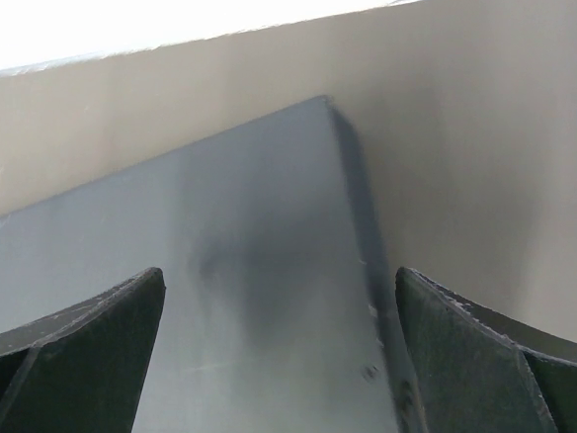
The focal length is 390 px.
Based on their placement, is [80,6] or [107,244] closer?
[107,244]

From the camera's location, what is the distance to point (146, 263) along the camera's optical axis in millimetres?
170

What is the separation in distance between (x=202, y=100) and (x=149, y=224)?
0.267 ft

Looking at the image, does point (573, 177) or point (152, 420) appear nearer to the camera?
point (573, 177)

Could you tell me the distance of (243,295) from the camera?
0.15m

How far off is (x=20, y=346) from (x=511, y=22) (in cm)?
19.2

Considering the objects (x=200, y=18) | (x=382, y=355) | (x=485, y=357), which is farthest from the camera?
(x=200, y=18)

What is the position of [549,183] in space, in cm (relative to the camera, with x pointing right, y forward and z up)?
(10.0, 14.7, 1.3)

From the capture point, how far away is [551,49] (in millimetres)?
148

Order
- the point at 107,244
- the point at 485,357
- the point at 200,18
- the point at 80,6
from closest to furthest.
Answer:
1. the point at 485,357
2. the point at 107,244
3. the point at 200,18
4. the point at 80,6

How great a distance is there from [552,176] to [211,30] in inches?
7.10

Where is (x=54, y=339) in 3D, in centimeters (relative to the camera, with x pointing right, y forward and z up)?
(-4.9, 8.0, -2.6)

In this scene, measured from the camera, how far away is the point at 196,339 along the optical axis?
0.522 feet

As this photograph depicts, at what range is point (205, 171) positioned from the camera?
15.8 cm

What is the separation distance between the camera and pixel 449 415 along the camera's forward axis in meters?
0.10

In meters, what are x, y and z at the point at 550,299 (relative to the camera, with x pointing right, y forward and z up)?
(0.100, 0.145, -0.031)

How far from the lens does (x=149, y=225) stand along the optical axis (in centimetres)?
17.0

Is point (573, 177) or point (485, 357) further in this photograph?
point (573, 177)

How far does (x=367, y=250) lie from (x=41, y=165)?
0.24 meters

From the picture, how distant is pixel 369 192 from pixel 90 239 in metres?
0.13

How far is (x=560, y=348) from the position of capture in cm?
7.5

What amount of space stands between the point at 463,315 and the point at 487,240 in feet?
0.23

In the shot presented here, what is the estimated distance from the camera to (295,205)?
142 millimetres
